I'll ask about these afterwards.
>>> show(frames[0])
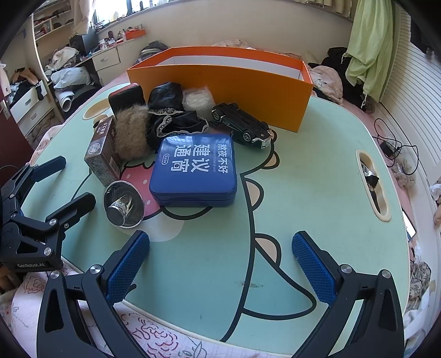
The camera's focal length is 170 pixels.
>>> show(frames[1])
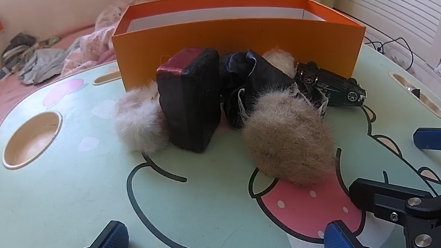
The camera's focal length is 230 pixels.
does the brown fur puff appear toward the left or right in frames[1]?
right
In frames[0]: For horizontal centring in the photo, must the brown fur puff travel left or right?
right
